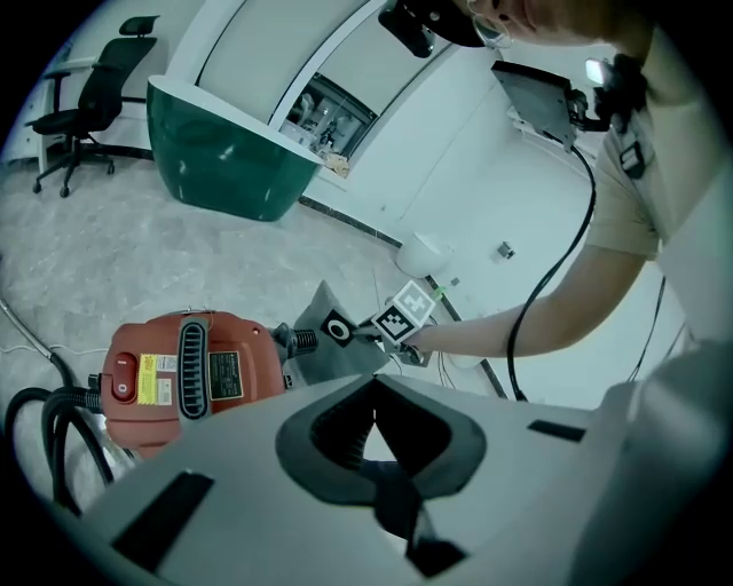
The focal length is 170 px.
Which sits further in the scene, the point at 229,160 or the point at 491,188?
the point at 491,188

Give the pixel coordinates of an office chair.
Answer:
(80, 116)

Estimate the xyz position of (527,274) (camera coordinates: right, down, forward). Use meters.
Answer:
(1.739, -0.206, 1.543)

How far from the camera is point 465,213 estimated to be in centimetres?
207.9

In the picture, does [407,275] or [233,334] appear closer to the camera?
[233,334]

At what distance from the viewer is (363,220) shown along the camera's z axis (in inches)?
80.03

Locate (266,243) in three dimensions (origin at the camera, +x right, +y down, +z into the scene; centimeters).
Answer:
(-63.9, -30.3, 94.6)

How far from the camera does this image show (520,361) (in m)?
1.455

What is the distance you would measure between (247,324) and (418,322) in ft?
0.858

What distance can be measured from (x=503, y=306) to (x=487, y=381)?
885 millimetres

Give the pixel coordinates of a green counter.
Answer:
(223, 161)

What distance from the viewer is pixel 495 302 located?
5.840 feet

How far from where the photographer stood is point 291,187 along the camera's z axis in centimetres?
92.9

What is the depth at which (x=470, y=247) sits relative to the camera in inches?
80.02

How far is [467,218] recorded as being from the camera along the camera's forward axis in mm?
2058

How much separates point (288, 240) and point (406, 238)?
1.859m

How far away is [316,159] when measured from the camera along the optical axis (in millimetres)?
1029

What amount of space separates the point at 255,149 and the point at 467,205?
7.962ft

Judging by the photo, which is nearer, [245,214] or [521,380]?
[245,214]
